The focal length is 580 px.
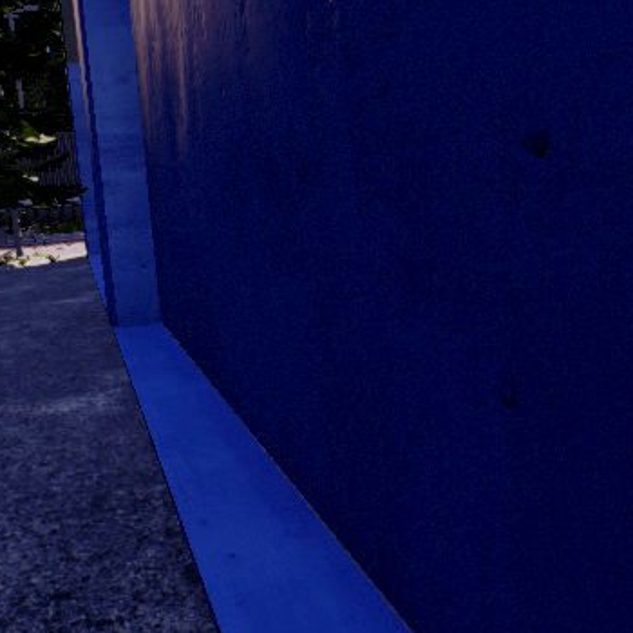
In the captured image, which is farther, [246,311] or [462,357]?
[246,311]

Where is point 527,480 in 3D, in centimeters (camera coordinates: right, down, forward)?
(39, 31, 122)

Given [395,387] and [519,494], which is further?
[395,387]

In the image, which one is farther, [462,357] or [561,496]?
[462,357]

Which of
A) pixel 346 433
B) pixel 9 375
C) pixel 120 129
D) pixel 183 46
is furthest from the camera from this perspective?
pixel 120 129

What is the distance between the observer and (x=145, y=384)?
13.0 feet

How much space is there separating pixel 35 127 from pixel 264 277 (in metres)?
13.6

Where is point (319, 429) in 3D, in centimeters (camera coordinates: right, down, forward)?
(-1, 40, 218)

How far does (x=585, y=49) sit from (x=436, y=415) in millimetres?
839

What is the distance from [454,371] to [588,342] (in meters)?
0.37

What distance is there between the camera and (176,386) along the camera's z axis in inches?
154

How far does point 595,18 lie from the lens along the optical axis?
2.99ft

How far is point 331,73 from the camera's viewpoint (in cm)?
168

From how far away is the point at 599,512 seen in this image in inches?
42.2

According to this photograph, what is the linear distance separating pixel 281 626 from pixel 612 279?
4.47 ft

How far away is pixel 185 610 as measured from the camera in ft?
6.17

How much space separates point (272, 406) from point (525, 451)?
62.7 inches

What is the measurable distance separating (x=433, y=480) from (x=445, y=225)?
635 millimetres

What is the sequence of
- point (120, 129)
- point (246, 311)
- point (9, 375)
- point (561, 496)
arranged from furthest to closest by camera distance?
1. point (120, 129)
2. point (9, 375)
3. point (246, 311)
4. point (561, 496)

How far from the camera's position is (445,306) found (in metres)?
1.36

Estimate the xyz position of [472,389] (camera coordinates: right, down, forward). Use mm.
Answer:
(319, 149, 1323)

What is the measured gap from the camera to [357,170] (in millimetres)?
1632

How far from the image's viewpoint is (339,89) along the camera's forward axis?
5.43 ft
